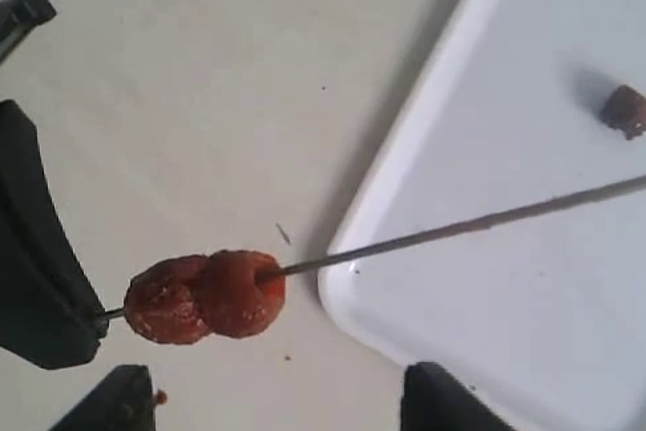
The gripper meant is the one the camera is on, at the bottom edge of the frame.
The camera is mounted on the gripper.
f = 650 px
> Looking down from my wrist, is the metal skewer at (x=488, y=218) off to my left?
nope
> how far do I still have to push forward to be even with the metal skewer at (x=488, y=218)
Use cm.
24
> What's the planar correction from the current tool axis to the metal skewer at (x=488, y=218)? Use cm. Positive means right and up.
[12, -5]
